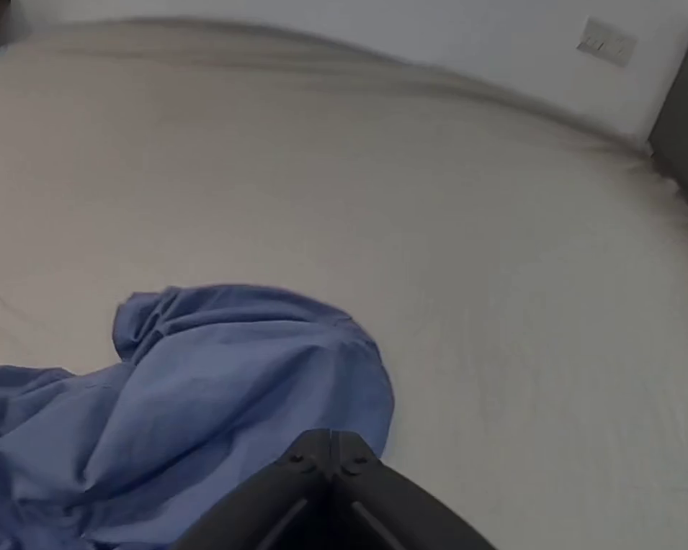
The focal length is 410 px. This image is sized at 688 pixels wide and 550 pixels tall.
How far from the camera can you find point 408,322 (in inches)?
14.61

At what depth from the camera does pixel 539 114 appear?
0.95m

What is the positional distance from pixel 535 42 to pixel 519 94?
0.529 ft

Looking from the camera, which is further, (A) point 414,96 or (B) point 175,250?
(A) point 414,96

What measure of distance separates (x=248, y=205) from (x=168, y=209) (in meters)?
0.09

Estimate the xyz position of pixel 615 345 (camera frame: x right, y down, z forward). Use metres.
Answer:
(0.308, 0.081, 0.398)

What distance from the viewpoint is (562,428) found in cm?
31.3

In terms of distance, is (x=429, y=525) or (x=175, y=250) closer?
(x=429, y=525)

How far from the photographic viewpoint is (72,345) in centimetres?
28.3

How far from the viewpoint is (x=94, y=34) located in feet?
2.95

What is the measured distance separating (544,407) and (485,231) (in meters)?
0.24

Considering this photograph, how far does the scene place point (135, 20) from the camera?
101.7 cm

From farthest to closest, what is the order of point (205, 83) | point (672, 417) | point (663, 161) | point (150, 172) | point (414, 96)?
1. point (663, 161)
2. point (414, 96)
3. point (205, 83)
4. point (150, 172)
5. point (672, 417)

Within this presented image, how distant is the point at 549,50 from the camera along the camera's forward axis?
3.147 ft

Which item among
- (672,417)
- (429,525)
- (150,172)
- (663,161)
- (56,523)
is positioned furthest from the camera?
(663,161)

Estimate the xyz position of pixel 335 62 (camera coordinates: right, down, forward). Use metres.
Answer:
(-0.017, -0.513, 0.906)

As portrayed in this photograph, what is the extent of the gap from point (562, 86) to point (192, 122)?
103.8 centimetres

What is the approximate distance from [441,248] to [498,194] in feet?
0.63

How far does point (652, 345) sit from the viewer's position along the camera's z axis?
409 millimetres

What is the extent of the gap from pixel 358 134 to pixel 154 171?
321mm

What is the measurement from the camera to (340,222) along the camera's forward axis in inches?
18.05

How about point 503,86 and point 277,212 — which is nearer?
point 277,212

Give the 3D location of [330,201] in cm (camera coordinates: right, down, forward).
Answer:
(-1.6, -8.8, 48.4)
